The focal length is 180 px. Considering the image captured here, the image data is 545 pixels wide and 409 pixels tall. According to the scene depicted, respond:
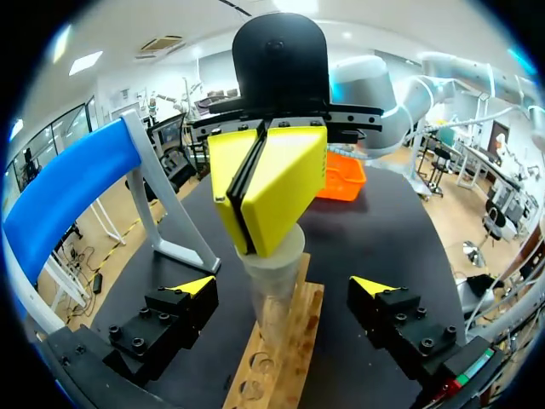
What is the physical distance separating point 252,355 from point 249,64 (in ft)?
0.944

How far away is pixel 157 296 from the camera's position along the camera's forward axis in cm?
6.2

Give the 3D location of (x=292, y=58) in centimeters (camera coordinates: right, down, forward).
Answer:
(0.7, -10.0, 8.5)

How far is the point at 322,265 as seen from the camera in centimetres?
29.6

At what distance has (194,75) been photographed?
422.1cm

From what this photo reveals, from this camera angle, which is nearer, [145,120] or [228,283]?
[228,283]

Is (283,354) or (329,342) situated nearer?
(283,354)

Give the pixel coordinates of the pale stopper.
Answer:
[286,253]

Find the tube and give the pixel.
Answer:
[274, 300]

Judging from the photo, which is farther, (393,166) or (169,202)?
(393,166)

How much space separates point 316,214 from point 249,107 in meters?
0.316

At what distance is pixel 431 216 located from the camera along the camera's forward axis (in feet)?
5.005

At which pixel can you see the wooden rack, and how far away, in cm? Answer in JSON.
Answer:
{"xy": [301, 331], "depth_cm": 19.6}

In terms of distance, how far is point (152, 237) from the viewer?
0.288 metres

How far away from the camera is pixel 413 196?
0.462 m

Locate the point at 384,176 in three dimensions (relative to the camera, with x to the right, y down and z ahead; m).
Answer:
(0.360, -0.127, 0.549)

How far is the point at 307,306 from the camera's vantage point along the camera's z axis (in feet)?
0.740

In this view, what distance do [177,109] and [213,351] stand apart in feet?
9.608

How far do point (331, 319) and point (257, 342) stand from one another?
10.8cm

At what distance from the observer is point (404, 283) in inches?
9.85
